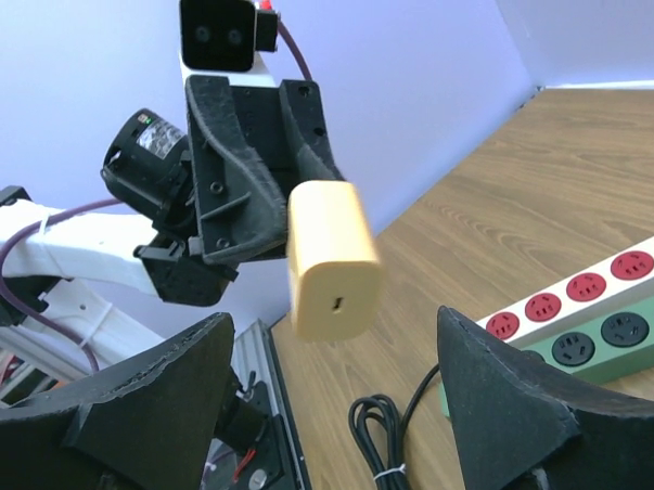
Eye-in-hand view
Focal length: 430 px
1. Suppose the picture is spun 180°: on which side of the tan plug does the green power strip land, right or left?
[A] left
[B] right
[A]
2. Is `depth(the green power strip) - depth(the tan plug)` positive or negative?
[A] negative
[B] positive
[B]
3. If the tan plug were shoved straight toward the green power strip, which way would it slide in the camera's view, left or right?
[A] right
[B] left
[A]
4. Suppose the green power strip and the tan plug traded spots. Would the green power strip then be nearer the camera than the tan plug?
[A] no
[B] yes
[B]
